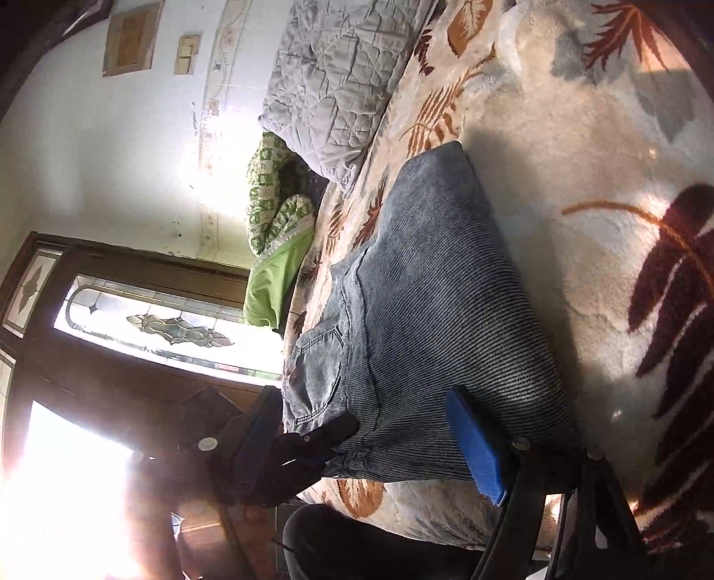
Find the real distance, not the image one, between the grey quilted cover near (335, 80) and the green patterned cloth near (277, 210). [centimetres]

45.1 cm

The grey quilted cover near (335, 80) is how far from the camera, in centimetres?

34.3 cm

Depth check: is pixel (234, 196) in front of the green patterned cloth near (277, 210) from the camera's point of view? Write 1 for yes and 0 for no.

0

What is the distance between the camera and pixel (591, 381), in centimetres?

6.3 cm

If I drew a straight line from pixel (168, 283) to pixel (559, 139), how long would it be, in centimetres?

152.0 cm

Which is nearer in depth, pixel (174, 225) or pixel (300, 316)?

pixel (300, 316)

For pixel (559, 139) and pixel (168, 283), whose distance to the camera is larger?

pixel (168, 283)

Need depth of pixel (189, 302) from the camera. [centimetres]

115.6 cm

